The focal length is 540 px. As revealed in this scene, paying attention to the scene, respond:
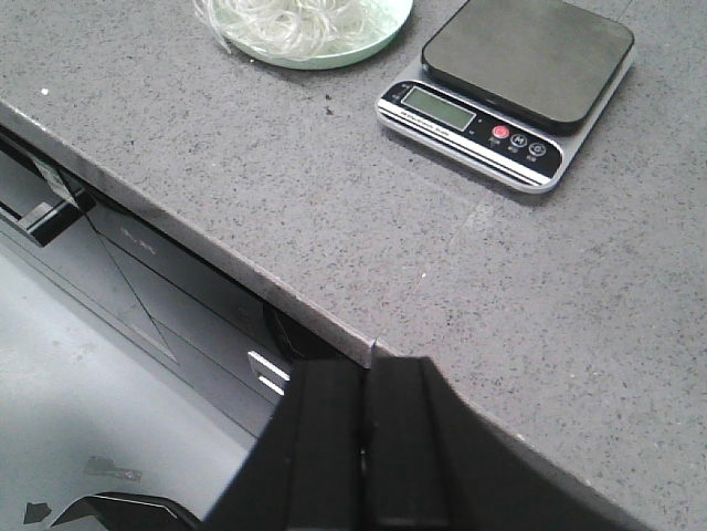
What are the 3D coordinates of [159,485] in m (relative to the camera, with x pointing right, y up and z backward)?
(-0.358, -0.436, -1.031)

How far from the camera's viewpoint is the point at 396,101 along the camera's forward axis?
41.6 centimetres

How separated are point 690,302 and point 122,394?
1.063 metres

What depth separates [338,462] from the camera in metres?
0.086

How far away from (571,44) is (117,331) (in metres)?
1.047

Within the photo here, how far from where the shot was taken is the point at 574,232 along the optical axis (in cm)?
38.0

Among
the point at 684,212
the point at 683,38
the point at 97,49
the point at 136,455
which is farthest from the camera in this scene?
the point at 136,455

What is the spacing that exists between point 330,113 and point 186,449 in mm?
856

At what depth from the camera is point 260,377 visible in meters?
0.649

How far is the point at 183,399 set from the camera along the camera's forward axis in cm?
112.0

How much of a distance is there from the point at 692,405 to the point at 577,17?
316 millimetres

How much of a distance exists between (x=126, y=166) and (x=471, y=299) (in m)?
0.264

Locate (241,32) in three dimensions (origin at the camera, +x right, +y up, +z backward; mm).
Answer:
(-89, 180, -447)

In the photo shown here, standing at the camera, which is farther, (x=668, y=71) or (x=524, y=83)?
(x=668, y=71)

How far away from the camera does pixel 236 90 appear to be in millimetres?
450

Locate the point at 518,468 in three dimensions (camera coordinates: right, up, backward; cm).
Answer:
(2.5, -3.2, -8.2)

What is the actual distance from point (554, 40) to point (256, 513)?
1.490 feet

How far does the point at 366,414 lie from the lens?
0.104 meters

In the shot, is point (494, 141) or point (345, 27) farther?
point (345, 27)

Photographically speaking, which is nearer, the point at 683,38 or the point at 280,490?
the point at 280,490

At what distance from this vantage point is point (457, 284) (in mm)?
354

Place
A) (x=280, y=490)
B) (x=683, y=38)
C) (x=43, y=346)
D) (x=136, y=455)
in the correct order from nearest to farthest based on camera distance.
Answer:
1. (x=280, y=490)
2. (x=683, y=38)
3. (x=136, y=455)
4. (x=43, y=346)

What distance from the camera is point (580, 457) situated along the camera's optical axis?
298 mm
